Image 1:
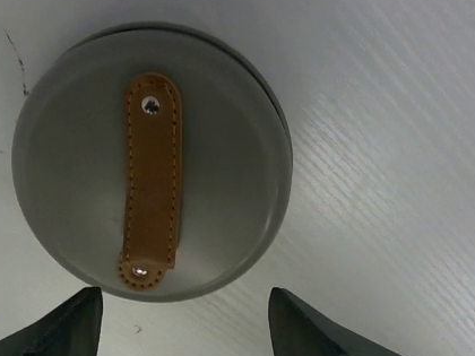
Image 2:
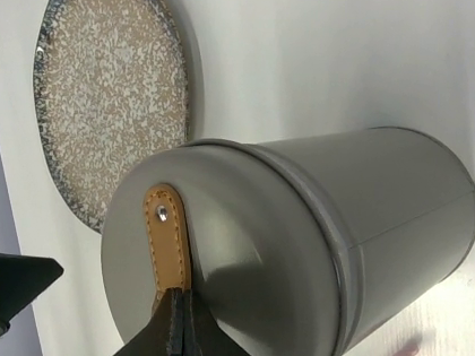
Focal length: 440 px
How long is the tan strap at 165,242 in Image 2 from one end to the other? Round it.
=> About 0.03m, I think.
